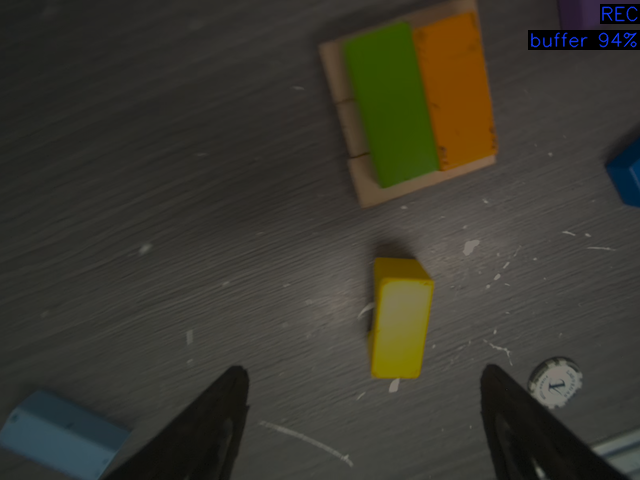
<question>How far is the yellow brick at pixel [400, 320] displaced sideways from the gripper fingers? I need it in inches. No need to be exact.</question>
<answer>right: 1 in</answer>
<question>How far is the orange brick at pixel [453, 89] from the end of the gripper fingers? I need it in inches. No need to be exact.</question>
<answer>5 in</answer>
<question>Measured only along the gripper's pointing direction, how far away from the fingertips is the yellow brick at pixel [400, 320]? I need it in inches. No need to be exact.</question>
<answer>2 in</answer>
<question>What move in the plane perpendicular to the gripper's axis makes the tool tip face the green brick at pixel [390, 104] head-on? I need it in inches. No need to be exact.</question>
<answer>right: 1 in / up: 3 in</answer>
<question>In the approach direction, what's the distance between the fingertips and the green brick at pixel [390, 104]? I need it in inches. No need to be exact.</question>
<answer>3 in</answer>
